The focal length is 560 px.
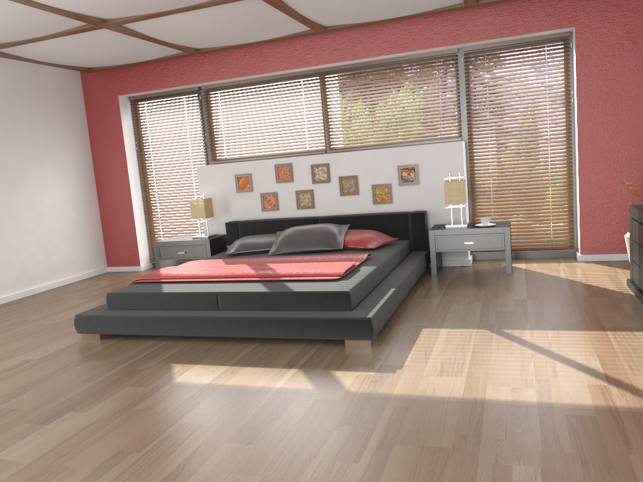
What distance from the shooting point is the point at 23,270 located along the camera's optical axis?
19.0 ft

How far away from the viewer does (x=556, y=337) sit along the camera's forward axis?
10.4 feet

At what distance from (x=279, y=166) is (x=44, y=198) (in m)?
2.61

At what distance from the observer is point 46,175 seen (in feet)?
20.1

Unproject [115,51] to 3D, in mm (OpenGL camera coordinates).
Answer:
(-1966, 1805, -5308)

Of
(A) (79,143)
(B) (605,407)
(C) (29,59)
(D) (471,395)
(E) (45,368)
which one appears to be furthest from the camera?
(A) (79,143)

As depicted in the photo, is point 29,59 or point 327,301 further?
point 29,59

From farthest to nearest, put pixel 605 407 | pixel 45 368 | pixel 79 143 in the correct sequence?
pixel 79 143 > pixel 45 368 > pixel 605 407

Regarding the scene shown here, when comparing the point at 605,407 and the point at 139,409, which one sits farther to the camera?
the point at 139,409

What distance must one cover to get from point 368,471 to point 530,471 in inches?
21.6

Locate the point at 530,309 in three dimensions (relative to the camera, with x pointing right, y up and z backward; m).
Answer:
(1.41, -0.47, -3.77)

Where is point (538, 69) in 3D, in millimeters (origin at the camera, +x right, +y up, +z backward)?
(2035, 1605, -5224)

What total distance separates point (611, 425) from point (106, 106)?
6.22 m

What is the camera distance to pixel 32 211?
5.93 m

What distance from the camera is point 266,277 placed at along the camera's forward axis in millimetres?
3972

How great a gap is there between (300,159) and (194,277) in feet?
6.99

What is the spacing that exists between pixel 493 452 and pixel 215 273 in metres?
2.62

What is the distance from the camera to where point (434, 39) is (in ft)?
17.4

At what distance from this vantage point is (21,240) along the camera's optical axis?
19.0ft

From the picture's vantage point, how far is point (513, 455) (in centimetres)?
199

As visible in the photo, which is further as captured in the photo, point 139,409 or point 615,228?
point 615,228

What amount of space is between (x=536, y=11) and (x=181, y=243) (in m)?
4.11

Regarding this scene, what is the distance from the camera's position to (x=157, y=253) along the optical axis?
238 inches
